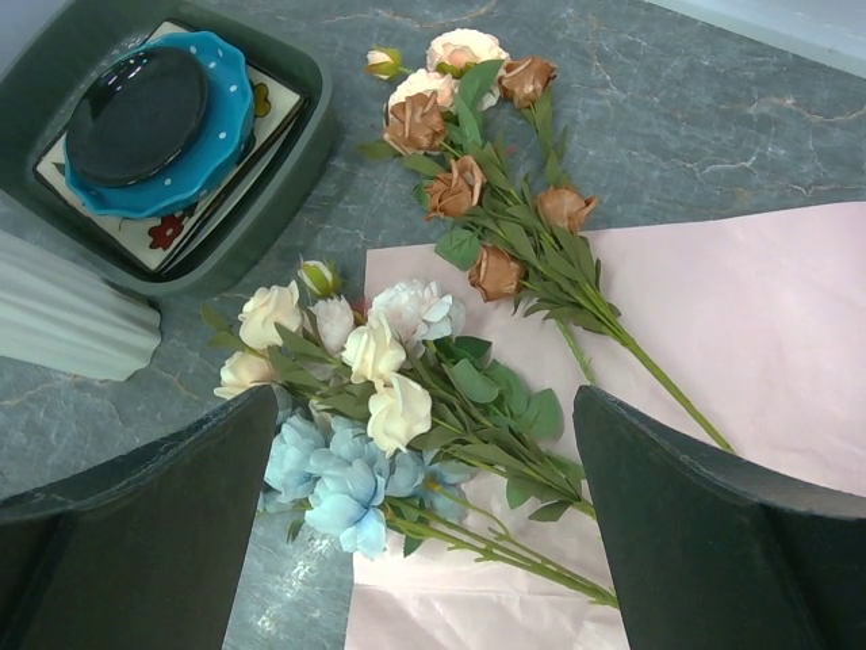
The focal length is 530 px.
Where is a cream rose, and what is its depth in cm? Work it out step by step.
Position in the image: (401, 405)
Edges: (371, 437), (424, 390)
Size in pixels = √((424 - 371)² + (437 - 390)²) = 71 px
Real size ≈ 4.2 cm
Depth = focal length × real size / size in pixels = 530 × 4.2 / 71 = 31.4 cm
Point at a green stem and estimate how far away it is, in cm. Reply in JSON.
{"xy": [587, 371], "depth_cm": 38.3}
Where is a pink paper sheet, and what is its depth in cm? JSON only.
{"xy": [747, 305], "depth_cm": 38.1}
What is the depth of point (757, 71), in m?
0.433
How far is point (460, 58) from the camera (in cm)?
43.8
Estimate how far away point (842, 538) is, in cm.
5.3
